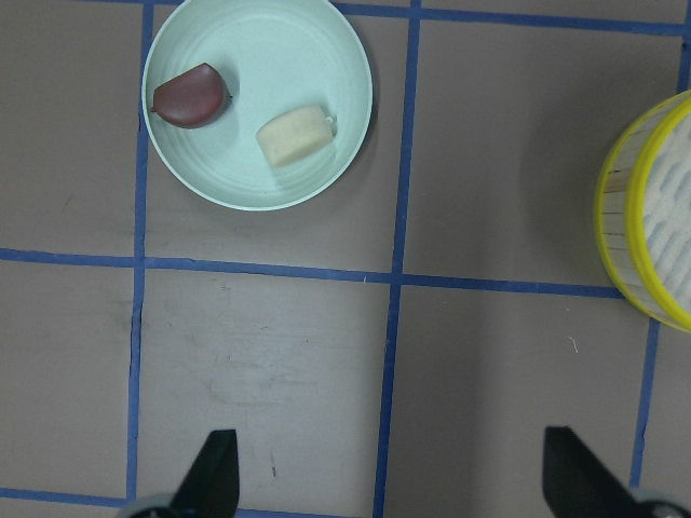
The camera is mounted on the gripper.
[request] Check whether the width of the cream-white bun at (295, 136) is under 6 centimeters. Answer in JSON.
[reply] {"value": true}
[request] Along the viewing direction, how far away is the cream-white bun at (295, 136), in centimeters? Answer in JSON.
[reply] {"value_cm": 42.1}
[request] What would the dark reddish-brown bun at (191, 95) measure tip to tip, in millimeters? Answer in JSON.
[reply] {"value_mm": 61}
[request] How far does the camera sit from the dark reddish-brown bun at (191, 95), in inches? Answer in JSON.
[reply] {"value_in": 16.4}
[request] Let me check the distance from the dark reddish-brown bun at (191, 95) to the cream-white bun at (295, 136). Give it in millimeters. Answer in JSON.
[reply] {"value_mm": 92}
